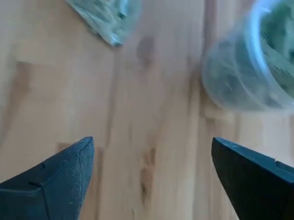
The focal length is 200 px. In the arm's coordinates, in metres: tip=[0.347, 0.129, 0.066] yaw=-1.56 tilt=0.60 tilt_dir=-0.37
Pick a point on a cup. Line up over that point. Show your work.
Cup: pixel (279, 56)
Spot straight below the gripper: (127, 146)
Offset right in the picture ~ 0.114 m
Offset up in the picture ~ 0.073 m
Picture right, in the arm's axes = (cos(yaw), sin(yaw)) = (cos(-1.56), sin(-1.56)) = (0.011, -1.000)
Picture up, in the arm's axes = (-sin(yaw), cos(yaw)) = (1.000, 0.011)
Move = offset right * picture right + offset up * picture up = 0.114 * (0.011, -1.000) + 0.073 * (1.000, 0.011) = (0.074, -0.113) m
New position = tip + move = (0.347, 0.129) + (0.074, -0.113) = (0.421, 0.016) m
Distance to move = sqrt(0.074**2 + (-0.113)**2) = 0.135 m
Already lined up (within 0.02 m)? 0.135 >= 0.02, so no
